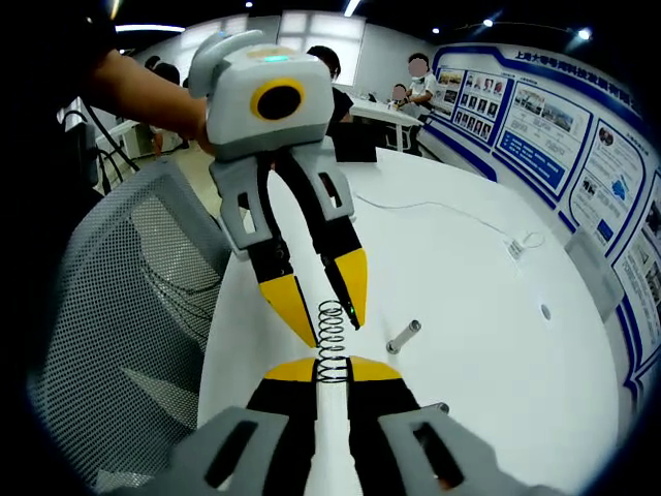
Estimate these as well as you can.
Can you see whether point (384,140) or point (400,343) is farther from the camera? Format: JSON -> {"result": "point (384,140)"}
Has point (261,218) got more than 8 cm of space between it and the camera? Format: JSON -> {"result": true}
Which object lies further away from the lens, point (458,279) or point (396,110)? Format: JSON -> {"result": "point (396,110)"}
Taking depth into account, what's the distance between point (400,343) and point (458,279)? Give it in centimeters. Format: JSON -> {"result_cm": 18}
